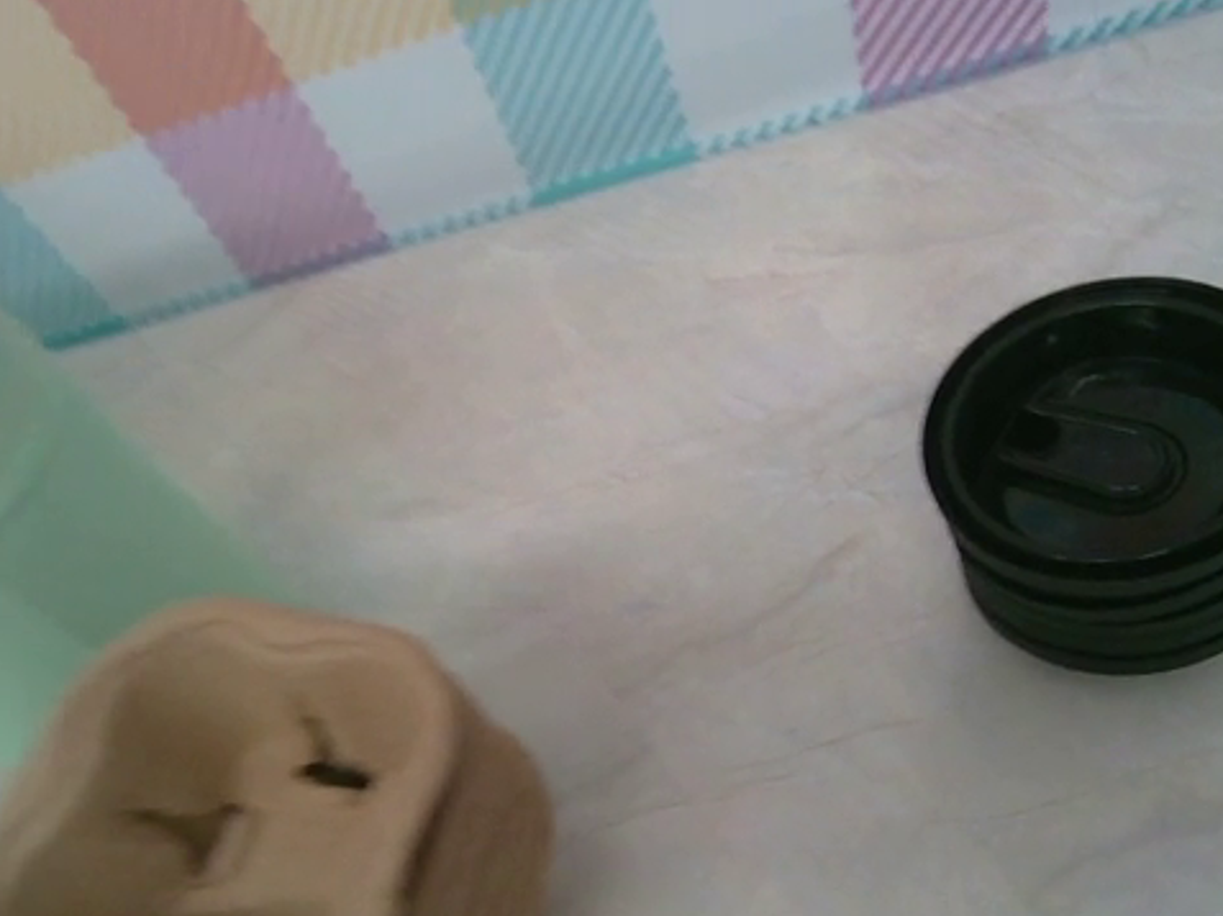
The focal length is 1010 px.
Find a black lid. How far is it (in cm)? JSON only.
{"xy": [1121, 437], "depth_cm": 26.5}
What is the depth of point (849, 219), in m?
0.43
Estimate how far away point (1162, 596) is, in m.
0.23
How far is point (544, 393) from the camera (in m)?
0.42
